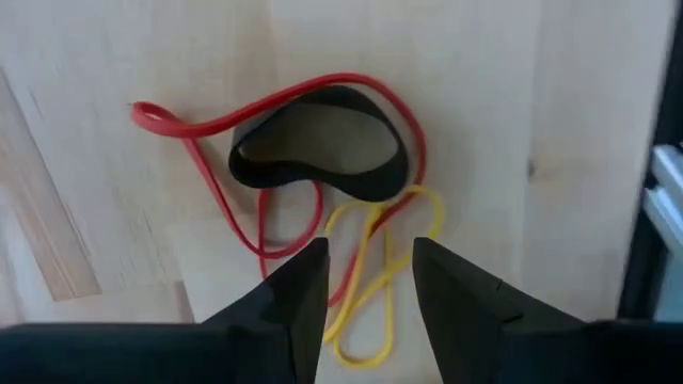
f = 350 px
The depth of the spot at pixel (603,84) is 12.5 cm.
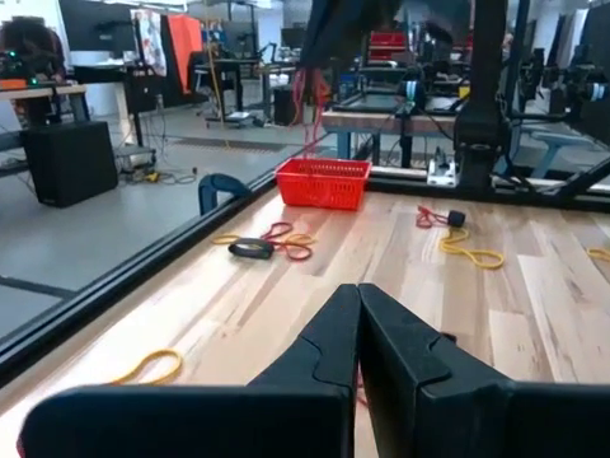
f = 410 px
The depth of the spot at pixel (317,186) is 65.7 cm.
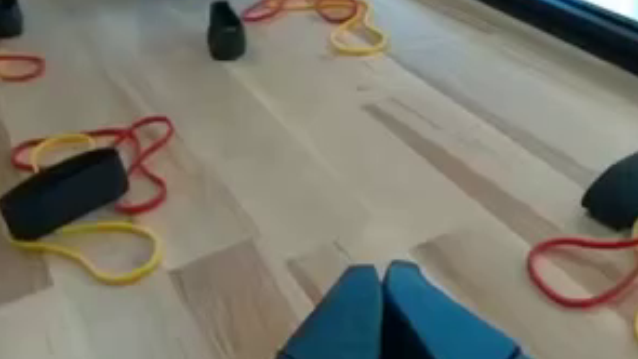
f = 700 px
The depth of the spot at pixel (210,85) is 42.5 cm.
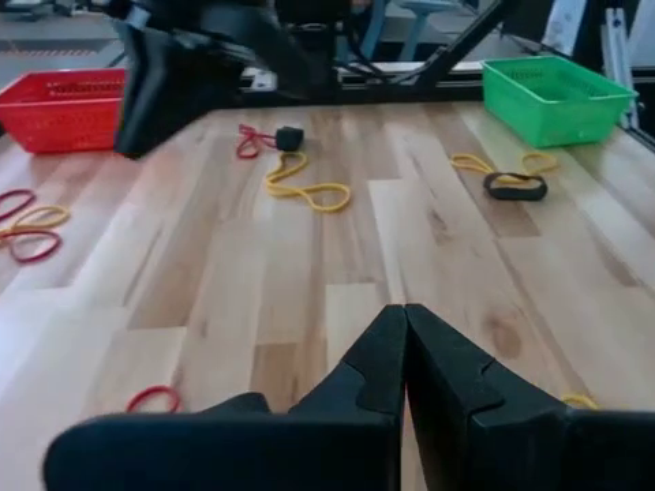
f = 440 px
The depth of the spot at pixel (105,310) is 30.3 cm.
